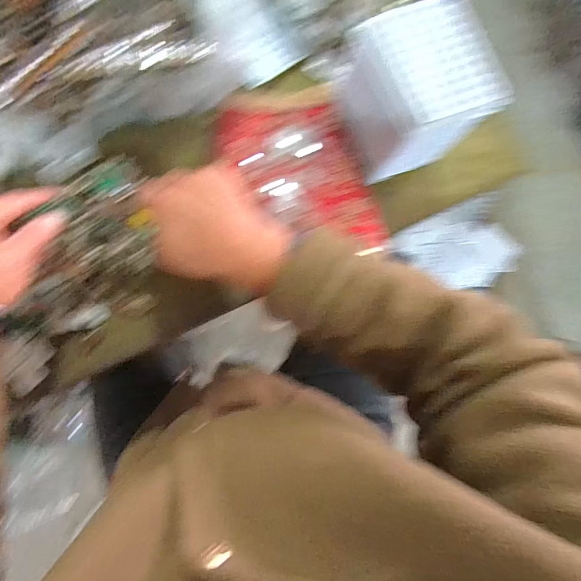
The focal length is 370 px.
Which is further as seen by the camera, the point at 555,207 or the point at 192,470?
the point at 555,207

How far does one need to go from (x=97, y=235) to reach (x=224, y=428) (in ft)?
0.78

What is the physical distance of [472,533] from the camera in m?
0.17

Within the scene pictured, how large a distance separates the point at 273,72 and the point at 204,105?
0.11 metres

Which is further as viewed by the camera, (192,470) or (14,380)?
(14,380)

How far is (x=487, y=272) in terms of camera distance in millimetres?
929

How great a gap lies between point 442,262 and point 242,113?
648 millimetres

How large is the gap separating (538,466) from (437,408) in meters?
0.07

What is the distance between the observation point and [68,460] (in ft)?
3.12

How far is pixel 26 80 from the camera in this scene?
315 millimetres

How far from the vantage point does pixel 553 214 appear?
63.82 inches

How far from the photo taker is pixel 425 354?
0.27 m

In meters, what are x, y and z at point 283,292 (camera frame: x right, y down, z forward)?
(-0.007, 0.002, 0.289)

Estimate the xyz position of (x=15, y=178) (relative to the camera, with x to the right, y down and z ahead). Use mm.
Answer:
(-312, -127, 388)

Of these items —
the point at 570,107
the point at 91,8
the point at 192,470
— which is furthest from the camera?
the point at 570,107

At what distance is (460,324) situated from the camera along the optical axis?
0.875 feet

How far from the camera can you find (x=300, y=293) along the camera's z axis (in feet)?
0.93

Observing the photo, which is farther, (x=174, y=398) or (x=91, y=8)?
(x=174, y=398)

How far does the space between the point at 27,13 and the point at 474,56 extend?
425 mm

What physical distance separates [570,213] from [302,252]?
167.1 cm

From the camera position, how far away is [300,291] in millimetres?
283

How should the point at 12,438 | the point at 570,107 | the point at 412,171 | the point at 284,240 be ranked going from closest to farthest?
the point at 284,240
the point at 412,171
the point at 12,438
the point at 570,107

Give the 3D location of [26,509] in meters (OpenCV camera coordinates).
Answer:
(-0.675, 0.557, 0.870)
